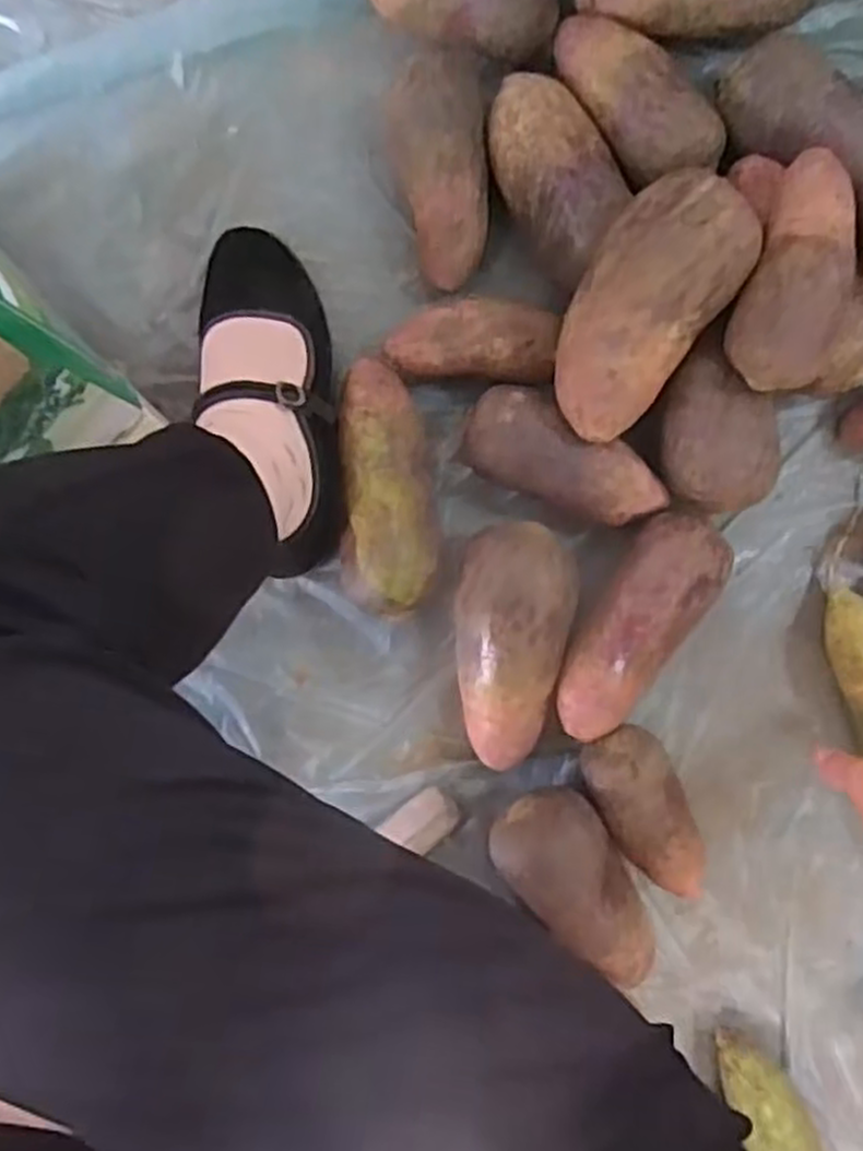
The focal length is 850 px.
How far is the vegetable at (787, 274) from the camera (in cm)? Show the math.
Opposite edges: (838, 158), (754, 391)
True size ≈ 15.5 cm
Size in pixels = √((838 - 754)² + (391 - 158)²) = 248 px
Distance = focal length · true size / size in pixels = 850 · 15.5 / 248 = 53.1 cm
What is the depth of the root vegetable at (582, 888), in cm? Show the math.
Opposite edges: (515, 801), (645, 979)
True size ≈ 15.6 cm
Size in pixels = √((645 - 515)² + (979 - 801)²) = 220 px
Distance = focal length · true size / size in pixels = 850 · 15.6 / 220 = 60.3 cm
